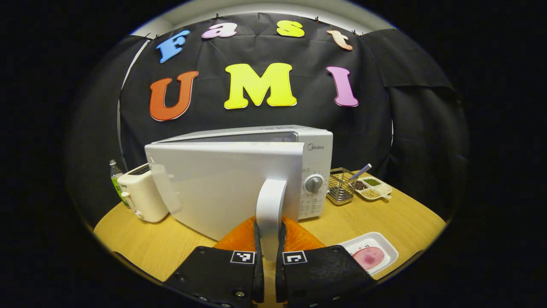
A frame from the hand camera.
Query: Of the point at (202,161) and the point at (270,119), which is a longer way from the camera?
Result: point at (270,119)
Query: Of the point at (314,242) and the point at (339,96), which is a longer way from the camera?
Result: point at (339,96)
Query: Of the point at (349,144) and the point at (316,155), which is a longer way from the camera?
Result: point at (349,144)
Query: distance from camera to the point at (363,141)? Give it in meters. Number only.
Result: 0.652
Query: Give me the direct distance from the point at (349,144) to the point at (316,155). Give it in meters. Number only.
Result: 0.527
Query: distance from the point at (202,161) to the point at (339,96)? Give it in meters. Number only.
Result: 0.736
